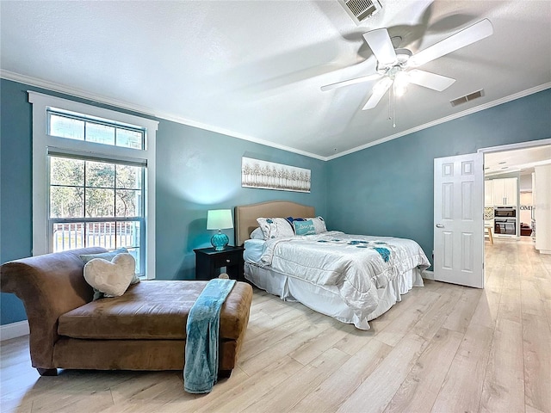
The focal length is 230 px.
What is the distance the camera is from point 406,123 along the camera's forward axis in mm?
4121

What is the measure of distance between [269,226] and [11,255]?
2.84 m

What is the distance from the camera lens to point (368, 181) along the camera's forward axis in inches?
194

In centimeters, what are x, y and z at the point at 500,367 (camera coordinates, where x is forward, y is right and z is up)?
(174, 169, -121)

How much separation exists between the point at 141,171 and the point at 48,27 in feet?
5.05

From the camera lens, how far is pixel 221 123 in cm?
351

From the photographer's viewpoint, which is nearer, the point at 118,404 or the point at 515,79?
the point at 118,404

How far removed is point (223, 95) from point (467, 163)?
3.86m

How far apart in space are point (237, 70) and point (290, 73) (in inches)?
22.7

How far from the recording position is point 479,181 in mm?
3574

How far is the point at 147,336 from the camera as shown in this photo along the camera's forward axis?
161 centimetres

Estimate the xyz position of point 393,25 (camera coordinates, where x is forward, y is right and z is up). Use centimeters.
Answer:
(206, 105, 161)

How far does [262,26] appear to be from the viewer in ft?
6.22

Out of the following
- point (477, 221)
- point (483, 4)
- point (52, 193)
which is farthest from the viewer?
point (477, 221)

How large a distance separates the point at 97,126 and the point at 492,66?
15.4ft

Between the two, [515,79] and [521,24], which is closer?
[521,24]

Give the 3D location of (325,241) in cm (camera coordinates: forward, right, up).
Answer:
(351, 75, -53)

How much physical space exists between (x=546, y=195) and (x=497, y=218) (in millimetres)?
3531

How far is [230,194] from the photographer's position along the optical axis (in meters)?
3.83

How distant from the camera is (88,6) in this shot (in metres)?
1.63

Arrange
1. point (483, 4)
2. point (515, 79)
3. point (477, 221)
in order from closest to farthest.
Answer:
point (483, 4) → point (515, 79) → point (477, 221)

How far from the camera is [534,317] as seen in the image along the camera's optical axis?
8.30ft
